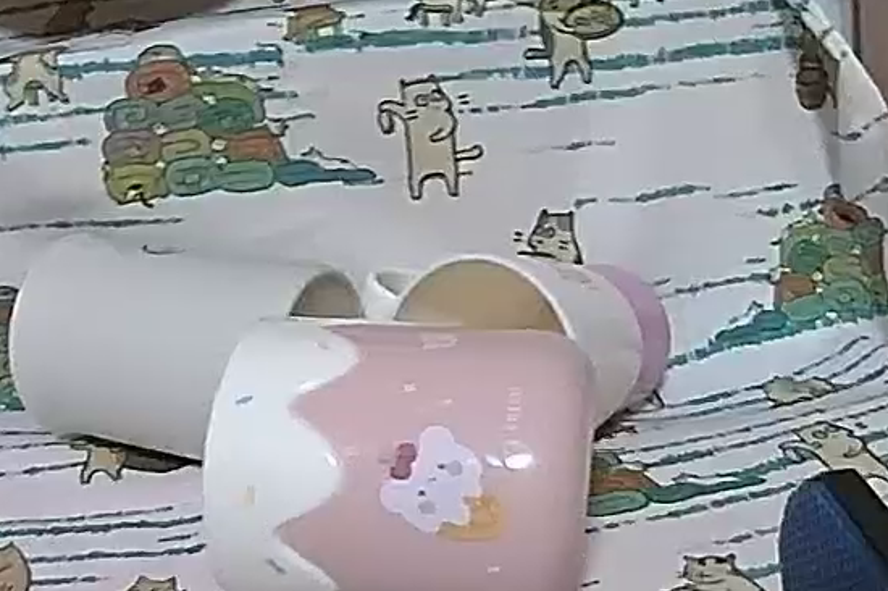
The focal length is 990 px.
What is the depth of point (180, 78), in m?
0.396
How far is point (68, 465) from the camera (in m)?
0.360
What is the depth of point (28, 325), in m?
0.348
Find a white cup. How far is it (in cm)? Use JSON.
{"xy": [125, 335], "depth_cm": 33.7}
